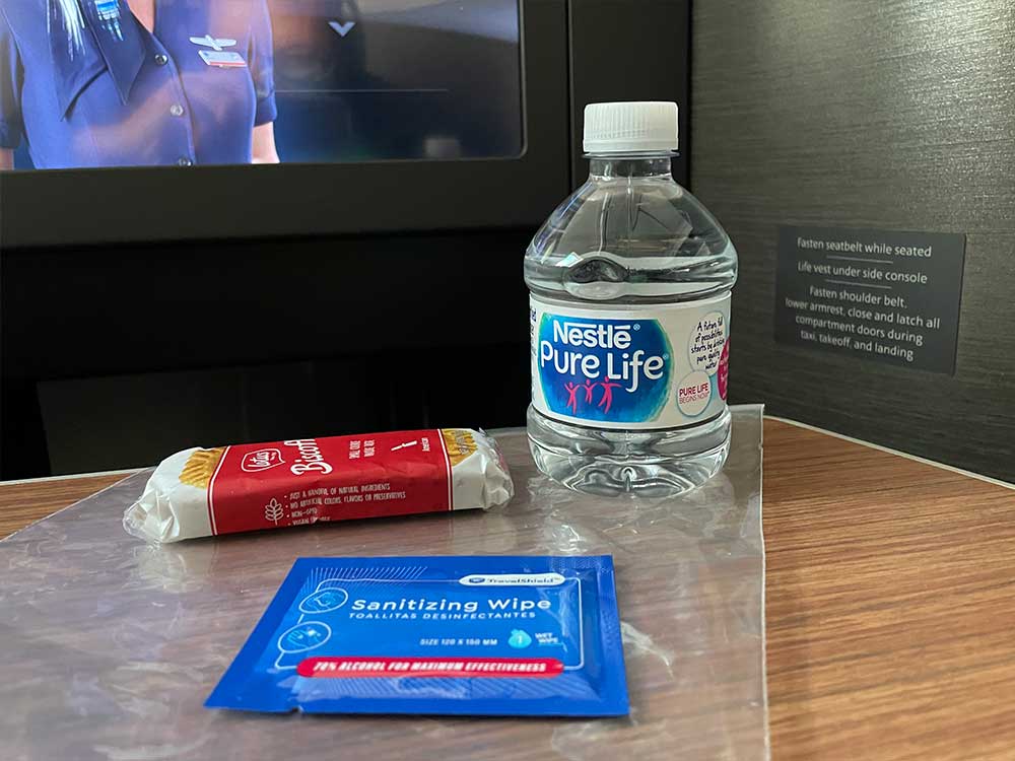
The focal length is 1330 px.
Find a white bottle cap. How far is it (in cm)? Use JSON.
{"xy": [630, 127], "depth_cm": 39.9}
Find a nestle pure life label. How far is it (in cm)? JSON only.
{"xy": [630, 362], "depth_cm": 39.4}
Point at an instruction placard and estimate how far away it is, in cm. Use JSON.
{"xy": [871, 293], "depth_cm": 46.2}
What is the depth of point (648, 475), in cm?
42.9
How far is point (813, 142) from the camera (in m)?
0.475
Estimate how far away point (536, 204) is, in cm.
51.3
